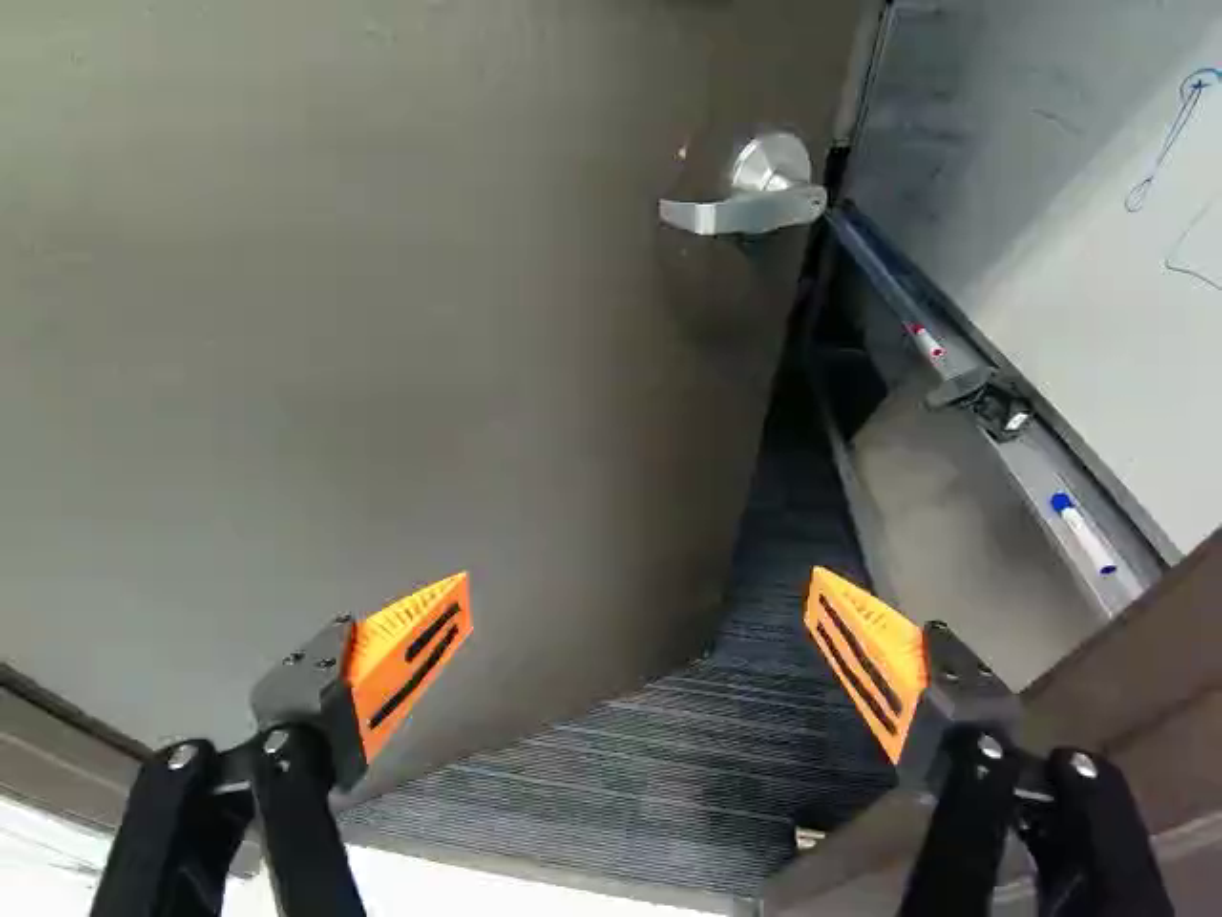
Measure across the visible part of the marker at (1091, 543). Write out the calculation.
Physical size ≈ 11.8 cm
Endpoints: (1055, 493), (1112, 572)
Size in pixels = √((1112 − 1055)² + (572 − 493)²) = 97 px
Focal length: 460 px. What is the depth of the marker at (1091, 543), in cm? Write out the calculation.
Distance from the camera = focal length × physical size ÷ size in pixels = 460 × 11.8 ÷ 97 = 56.0 cm
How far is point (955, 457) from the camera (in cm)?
106.3
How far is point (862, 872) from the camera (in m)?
0.40
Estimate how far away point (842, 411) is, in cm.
181.3
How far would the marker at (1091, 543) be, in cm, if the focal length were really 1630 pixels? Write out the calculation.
Distance from the camera = focal length × physical size ÷ size in pixels = 1630 × 11.8 ÷ 97 = 198.3 cm
